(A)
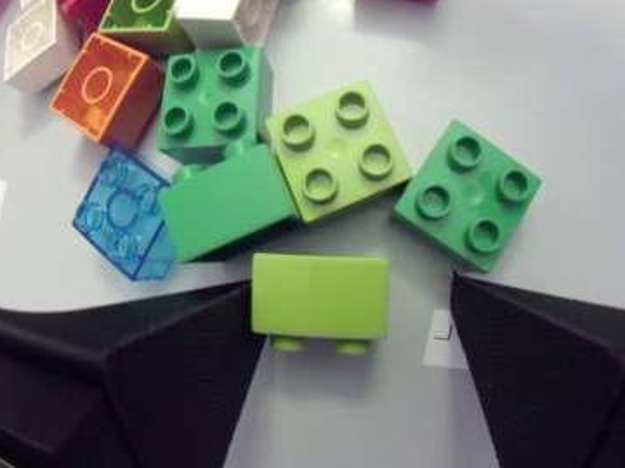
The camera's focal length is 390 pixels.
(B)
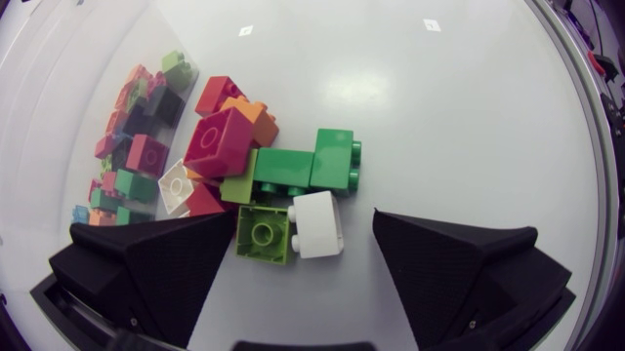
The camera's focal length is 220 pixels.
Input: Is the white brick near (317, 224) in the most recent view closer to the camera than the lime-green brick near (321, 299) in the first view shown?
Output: No.
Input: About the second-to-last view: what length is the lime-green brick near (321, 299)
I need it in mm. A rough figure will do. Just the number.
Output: 30
